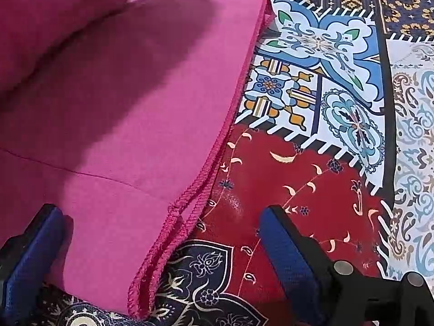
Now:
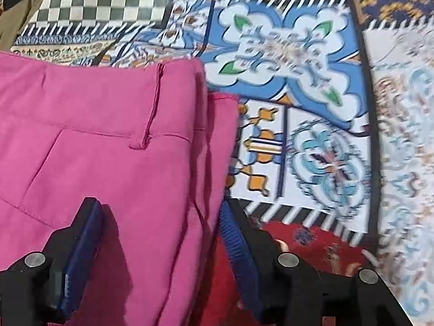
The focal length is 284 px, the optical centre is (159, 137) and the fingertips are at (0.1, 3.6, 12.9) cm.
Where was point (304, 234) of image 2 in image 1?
[334, 164]
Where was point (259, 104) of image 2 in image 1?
[298, 69]
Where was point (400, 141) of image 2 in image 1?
[411, 122]
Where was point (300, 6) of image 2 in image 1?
[334, 14]
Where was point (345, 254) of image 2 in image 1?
[367, 198]
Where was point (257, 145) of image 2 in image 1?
[297, 95]
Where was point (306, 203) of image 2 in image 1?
[335, 142]
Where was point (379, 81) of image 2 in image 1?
[396, 75]
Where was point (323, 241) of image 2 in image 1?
[349, 174]
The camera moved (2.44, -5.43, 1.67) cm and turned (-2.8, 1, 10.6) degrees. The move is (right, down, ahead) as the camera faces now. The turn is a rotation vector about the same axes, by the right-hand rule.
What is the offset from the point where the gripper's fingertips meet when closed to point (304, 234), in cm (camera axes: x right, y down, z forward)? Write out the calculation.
Same point in image 1: (334, 164)
Lens distortion: too large to triangulate
Depth by eye ≈ 11.3 cm
Right of the camera ≈ 6.7 cm
Down from the camera ≈ 4.5 cm
Offset = (right, down, depth) − fingertips = (6.7, 4.5, 11.3) − (0.1, 3.6, 12.9) = (6.6, 0.9, -1.6) cm
Between the fingers? no
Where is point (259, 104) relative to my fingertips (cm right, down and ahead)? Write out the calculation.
Same point in image 1: (298, 69)
Lens distortion: too large to triangulate
Depth by eye ≈ 16.1 cm
Right of the camera ≈ 5.9 cm
Down from the camera ≈ -1.9 cm
Offset = (right, down, depth) − fingertips = (5.9, -1.9, 16.1) − (0.1, 3.6, 12.9) = (5.8, -5.5, 3.2) cm
Between the fingers? no
